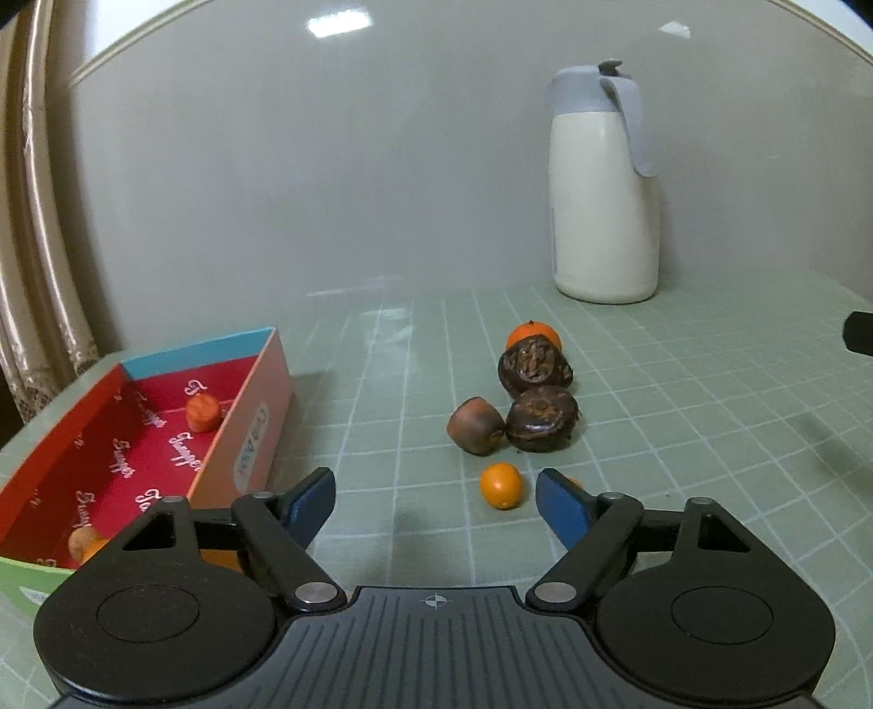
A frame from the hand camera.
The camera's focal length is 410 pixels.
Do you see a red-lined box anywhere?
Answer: yep
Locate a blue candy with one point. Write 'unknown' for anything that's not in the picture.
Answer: unknown
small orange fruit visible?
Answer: yep
